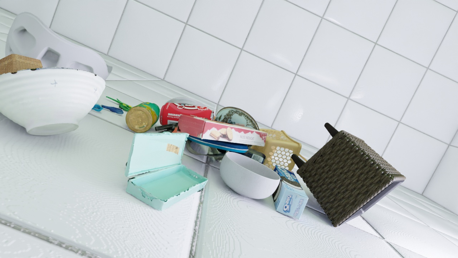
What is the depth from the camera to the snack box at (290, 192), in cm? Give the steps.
Opposite edges: (290, 171), (290, 217)
Physical size parallel to the image plane ≈ 11.1 cm
Size in the image = 217 − 171 = 46 px
Focal length ≈ 330 px
Depth = focal length × physical size / size in the image = 330 × 11.1 / 46 = 79.6 cm
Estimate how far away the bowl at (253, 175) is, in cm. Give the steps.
Opposite edges: (220, 163), (275, 191)
Physical size parallel to the image plane ≈ 13.3 cm
Size in the image = √((275 − 220)² + (191 − 163)²) = 62 px
Depth = focal length × physical size / size in the image = 330 × 13.3 / 62 = 70.8 cm
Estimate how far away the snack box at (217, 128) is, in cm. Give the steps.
Opposite edges: (177, 123), (265, 141)
Physical size parallel to the image plane ≈ 21.0 cm
Size in the image = √((265 − 177)² + (141 − 123)²) = 90 px
Depth = focal length × physical size / size in the image = 330 × 21.0 / 90 = 77.0 cm
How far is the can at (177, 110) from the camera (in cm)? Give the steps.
Opposite edges: (159, 117), (213, 111)
Physical size parallel to the image plane ≈ 15.2 cm
Size in the image = √((213 − 159)² + (117 − 111)²) = 54 px
Depth = focal length × physical size / size in the image = 330 × 15.2 / 54 = 92.9 cm
